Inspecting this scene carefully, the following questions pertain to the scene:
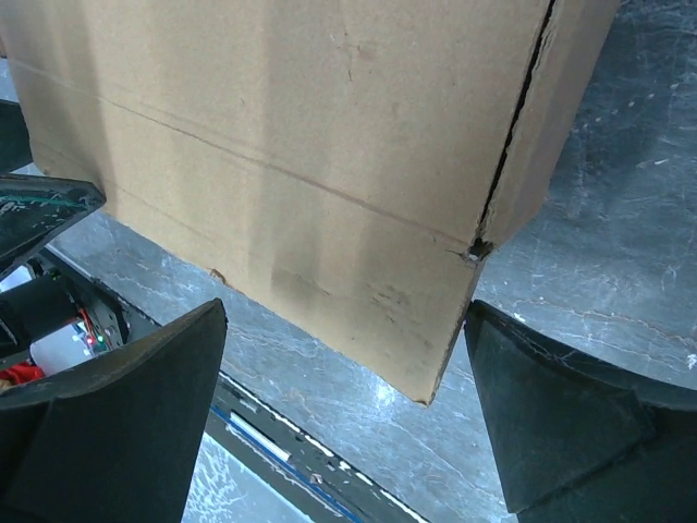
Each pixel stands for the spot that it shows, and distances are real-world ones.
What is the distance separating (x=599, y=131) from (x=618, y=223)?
3.3 cm

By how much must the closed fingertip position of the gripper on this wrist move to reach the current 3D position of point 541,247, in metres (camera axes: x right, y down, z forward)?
(0.077, -0.023, 0.014)

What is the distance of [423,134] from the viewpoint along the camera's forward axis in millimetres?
101

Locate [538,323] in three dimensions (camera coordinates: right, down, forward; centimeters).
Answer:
(8.0, 2.5, 17.9)

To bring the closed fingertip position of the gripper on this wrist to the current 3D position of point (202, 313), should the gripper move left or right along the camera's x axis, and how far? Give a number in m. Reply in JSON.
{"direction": "left", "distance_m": 0.042}

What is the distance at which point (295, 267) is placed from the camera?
0.145 m

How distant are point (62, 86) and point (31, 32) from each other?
2.6 cm

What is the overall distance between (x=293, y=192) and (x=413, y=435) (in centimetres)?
18.9

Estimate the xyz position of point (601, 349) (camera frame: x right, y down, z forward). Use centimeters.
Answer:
(10.1, 3.4, 16.8)

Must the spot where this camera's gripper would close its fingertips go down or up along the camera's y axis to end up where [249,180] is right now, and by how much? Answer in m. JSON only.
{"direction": "up", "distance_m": 0.044}

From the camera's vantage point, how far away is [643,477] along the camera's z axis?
6.3 cm

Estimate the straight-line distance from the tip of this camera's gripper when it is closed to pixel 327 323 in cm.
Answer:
0.7

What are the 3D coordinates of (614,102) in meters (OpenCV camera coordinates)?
(0.083, -0.050, 0.131)

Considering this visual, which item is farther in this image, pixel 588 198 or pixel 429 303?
pixel 588 198

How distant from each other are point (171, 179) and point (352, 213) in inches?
3.38

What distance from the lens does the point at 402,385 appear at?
14.0 centimetres

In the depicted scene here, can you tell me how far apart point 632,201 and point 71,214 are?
0.235 metres

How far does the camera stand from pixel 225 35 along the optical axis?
0.400 ft

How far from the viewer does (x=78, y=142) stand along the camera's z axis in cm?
20.1

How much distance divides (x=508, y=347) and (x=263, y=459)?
0.347 m

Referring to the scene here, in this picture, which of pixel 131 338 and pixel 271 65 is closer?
pixel 271 65

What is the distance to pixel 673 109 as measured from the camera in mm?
124

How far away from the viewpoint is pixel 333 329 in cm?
14.7

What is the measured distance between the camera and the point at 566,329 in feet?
0.566

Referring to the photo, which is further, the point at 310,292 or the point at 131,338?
the point at 131,338

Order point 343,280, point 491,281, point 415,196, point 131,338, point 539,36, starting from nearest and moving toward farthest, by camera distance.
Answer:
point 539,36 → point 415,196 → point 343,280 → point 491,281 → point 131,338

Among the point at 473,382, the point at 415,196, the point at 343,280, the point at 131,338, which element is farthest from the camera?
the point at 131,338
